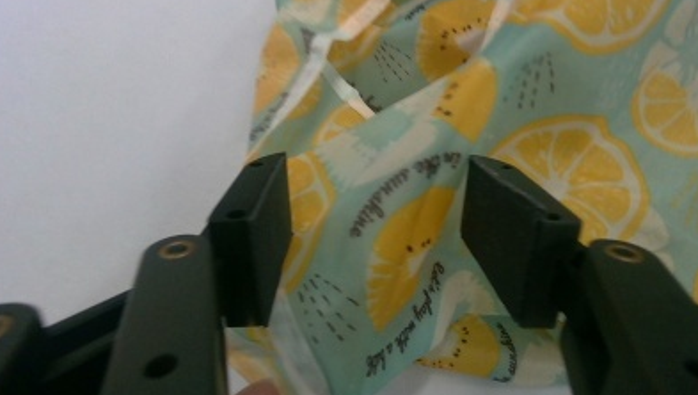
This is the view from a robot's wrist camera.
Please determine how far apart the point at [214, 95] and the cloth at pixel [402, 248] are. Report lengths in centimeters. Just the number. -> 17.4
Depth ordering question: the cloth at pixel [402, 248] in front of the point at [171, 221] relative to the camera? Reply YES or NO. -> YES.
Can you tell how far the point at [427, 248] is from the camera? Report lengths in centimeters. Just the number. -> 10.8
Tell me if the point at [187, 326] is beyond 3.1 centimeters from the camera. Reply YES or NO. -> YES.
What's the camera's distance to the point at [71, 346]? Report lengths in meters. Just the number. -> 0.064
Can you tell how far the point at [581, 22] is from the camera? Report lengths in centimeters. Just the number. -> 11.7
